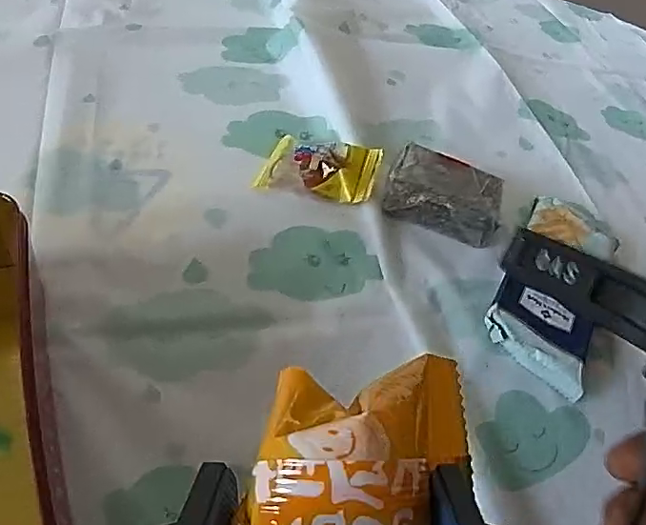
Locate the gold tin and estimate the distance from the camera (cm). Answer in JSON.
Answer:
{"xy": [22, 295], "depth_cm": 18.0}

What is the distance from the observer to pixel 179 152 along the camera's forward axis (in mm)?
306

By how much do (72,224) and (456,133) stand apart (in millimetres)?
245

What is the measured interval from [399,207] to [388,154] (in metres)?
0.053

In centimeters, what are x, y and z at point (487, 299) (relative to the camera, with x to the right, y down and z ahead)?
(8.4, 1.8, 29.0)

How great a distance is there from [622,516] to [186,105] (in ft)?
1.002

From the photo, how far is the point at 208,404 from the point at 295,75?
23.4 cm

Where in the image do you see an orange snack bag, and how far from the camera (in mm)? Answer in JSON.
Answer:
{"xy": [351, 524], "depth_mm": 95}

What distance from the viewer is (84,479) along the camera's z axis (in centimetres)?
19.1

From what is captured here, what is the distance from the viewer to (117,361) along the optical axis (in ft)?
0.738

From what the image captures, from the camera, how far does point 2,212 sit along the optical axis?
0.205m

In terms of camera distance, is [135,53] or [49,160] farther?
[135,53]

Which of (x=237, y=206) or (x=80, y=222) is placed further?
(x=237, y=206)

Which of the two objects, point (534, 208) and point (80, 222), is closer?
point (80, 222)

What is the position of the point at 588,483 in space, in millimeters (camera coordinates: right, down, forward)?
(123, 99, 236)

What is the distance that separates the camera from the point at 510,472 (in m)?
0.232

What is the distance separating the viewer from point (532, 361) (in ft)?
0.864

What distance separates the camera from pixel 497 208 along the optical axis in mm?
297

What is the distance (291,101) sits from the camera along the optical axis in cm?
35.6
